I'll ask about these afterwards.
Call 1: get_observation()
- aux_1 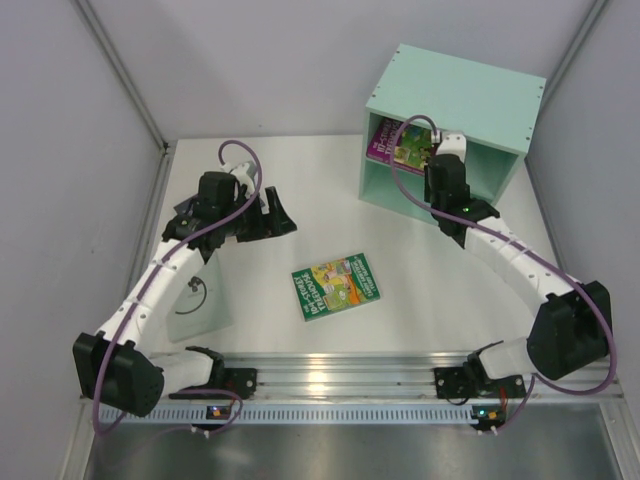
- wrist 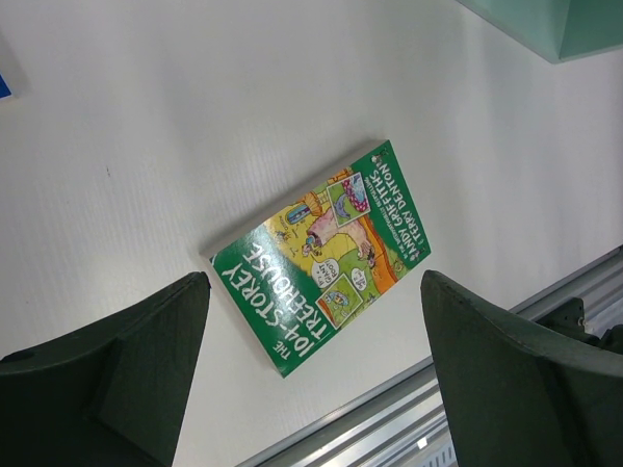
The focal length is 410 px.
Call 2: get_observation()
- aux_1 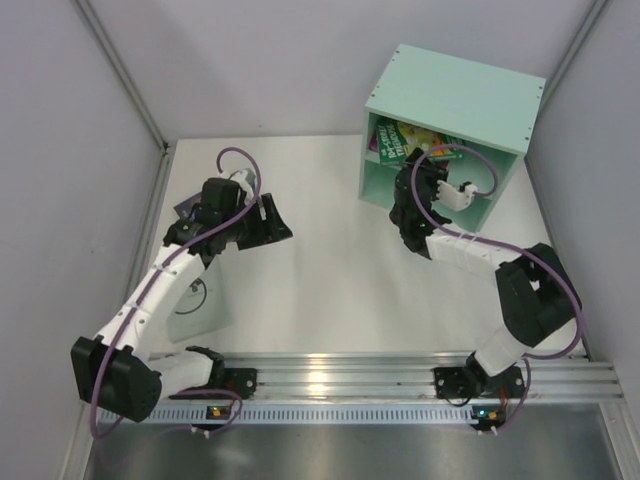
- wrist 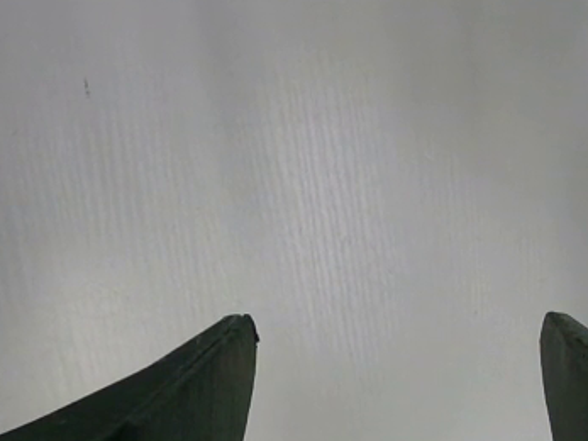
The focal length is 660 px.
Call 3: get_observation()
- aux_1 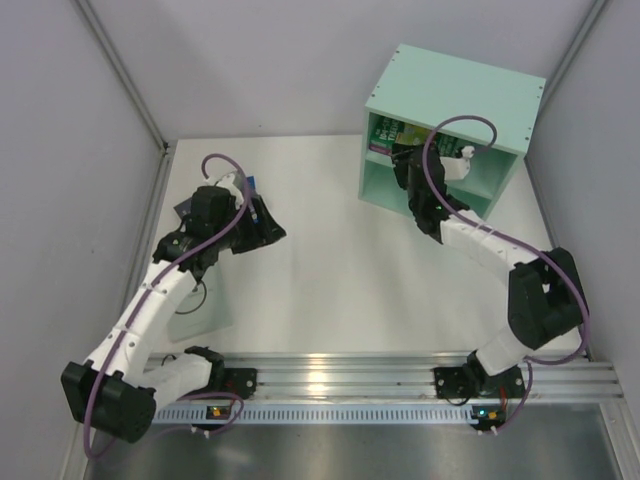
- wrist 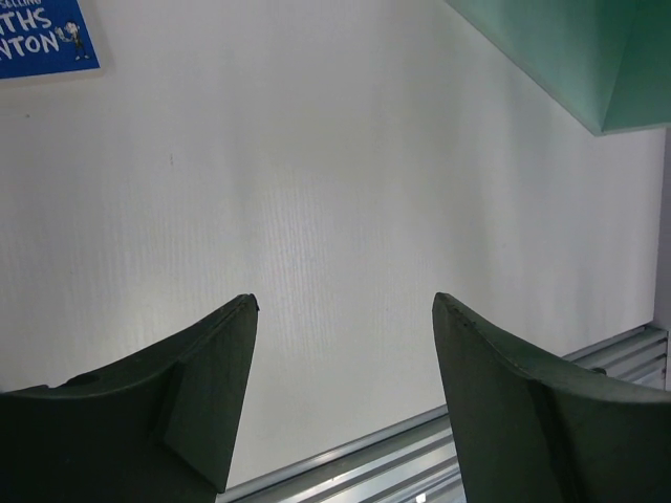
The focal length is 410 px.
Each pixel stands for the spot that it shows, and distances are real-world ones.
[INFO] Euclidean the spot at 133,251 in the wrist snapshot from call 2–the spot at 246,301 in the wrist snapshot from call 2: 0.059 meters
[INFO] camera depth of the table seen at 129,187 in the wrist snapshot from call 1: 0.292 meters
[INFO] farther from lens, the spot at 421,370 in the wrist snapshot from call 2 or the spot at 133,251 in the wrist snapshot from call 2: The spot at 421,370 in the wrist snapshot from call 2
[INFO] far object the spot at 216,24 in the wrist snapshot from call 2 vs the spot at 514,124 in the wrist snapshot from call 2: The spot at 514,124 in the wrist snapshot from call 2
